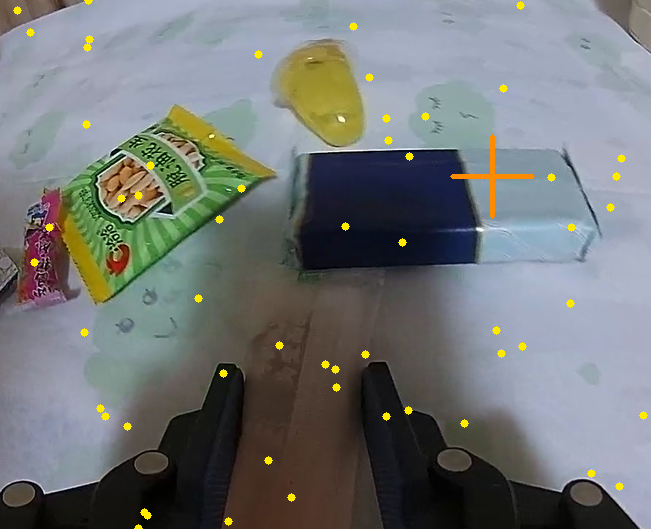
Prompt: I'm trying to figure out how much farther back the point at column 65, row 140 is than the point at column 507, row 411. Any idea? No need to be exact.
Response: Looks like 13 cm.

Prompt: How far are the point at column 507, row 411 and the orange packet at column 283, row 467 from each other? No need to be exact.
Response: 7 cm

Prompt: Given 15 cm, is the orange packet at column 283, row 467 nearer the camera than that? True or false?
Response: True

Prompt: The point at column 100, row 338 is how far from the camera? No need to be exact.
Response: 15 cm from the camera.

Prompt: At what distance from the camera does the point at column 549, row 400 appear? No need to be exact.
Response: 12 cm or so.

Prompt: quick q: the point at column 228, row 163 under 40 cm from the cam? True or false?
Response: True

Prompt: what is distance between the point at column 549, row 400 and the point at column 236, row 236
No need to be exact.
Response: Roughly 13 cm in a straight line.

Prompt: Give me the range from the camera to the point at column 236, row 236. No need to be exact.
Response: Depth: 18 cm.

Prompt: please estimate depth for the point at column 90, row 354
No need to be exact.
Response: Close to 15 cm.

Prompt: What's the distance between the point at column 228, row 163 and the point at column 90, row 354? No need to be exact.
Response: Close to 10 cm.

